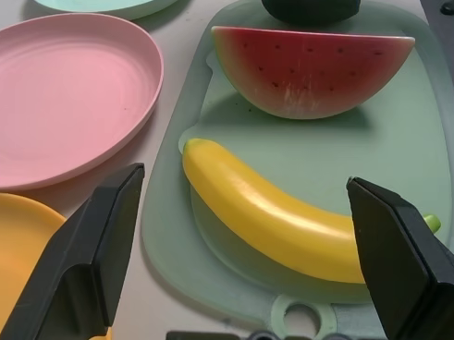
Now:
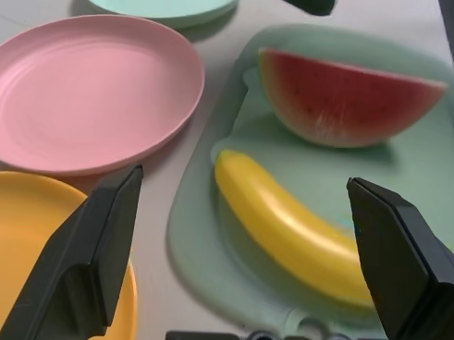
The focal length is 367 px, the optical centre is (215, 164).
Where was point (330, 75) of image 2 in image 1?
[290, 44]
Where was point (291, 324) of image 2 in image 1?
[277, 313]
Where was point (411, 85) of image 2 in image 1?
[376, 43]
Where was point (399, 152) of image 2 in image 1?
[375, 116]
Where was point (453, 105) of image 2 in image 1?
[428, 59]
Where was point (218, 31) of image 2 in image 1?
[177, 16]
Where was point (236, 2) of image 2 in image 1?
out of view
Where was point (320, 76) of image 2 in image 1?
[279, 47]
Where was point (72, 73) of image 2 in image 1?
[28, 81]
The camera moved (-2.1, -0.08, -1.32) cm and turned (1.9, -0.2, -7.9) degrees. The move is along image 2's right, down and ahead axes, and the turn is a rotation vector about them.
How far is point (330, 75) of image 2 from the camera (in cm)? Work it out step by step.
Same point in image 1: (290, 44)
Lens distortion: small
Corrected for the turn = (290, 44) rotated by (-1.9, 0.2, 7.9) degrees = (305, 69)
Shift in x = 305 - 330 = -25 px
Pixels from centre = 305 - 215 = 90 px
Depth = (focal length · move right - pixels from centre · move ahead) / shift = (367 · (-2.1) - 90 · (-1.32)) / (-25) = (-770.7 - (-118.8)) / (-25) = -651.9 / (-25) = 26.1 cm
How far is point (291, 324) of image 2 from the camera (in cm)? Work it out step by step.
Same point in image 1: (277, 313)
Lens distortion: small
Corrected for the turn = (277, 313) rotated by (-1.9, 0.2, 7.9) degrees = (257, 335)
Shift in x = 257 - 291 = -34 px
Pixels from centre = 257 - 215 = 42 px
Depth = (focal length · move right - pixels from centre · move ahead) / shift = (367 · (-2.1) - 42 · (-1.32)) / (-34) = (-770.7 - (-55.44)) / (-34) = -715.26 / (-34) = 21.0 cm
